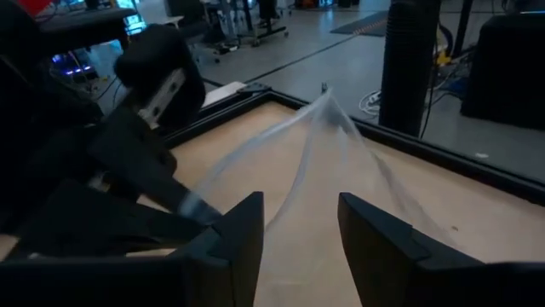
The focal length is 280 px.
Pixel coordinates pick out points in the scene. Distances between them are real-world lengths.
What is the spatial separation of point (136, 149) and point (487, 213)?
1.162 feet

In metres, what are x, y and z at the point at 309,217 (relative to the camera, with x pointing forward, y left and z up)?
(0.341, -0.043, -0.076)

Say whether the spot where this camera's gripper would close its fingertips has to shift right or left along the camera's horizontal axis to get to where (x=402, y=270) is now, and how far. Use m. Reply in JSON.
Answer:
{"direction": "right", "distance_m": 0.018}

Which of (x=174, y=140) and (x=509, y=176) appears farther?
(x=174, y=140)

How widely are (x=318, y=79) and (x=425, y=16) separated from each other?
80.51 inches

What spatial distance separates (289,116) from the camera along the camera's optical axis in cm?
55.7

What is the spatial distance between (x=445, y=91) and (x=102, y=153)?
7.964 ft

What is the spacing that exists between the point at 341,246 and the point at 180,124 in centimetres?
21.1

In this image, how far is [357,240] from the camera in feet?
0.28

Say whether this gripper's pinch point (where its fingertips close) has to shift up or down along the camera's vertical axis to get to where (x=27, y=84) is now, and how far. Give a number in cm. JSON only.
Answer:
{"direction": "up", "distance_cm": 4.9}

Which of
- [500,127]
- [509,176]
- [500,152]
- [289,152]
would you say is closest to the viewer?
[509,176]

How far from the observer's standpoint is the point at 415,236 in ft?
0.23

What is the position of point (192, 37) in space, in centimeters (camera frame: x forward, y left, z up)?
(363.5, 108.5, 154.4)

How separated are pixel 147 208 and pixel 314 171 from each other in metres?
0.31

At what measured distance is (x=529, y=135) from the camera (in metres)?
1.54

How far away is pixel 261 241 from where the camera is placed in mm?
96

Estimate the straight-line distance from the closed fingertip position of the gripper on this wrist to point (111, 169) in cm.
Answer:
8.6

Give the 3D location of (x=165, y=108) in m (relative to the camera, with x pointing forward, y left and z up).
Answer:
(0.186, 0.073, 0.031)

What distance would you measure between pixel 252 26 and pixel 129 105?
4823mm

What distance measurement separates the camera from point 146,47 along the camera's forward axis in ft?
0.49

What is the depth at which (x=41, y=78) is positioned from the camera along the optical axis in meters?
0.13

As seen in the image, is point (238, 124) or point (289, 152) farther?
point (238, 124)

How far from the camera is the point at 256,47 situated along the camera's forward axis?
13.253ft

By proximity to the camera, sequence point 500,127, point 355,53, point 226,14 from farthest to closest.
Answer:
point 226,14 > point 355,53 > point 500,127

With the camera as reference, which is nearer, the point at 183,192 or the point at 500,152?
the point at 183,192

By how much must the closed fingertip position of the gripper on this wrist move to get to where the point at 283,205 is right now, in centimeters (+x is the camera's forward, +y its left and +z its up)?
(24.3, 0.0, -4.5)

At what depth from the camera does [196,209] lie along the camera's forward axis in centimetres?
12.4
